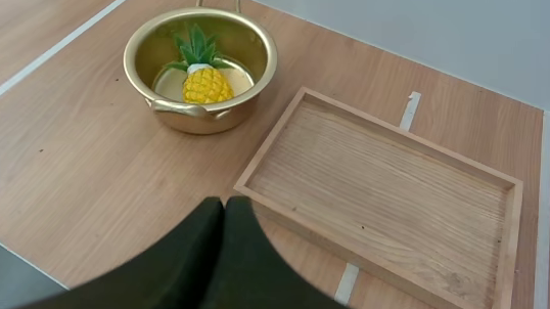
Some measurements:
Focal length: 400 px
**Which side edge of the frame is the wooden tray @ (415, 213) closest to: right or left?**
right

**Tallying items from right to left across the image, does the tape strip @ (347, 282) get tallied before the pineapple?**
yes

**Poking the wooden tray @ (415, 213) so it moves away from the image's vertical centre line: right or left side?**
left

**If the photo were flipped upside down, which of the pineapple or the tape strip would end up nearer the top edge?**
the tape strip

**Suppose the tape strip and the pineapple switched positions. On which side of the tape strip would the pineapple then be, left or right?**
right

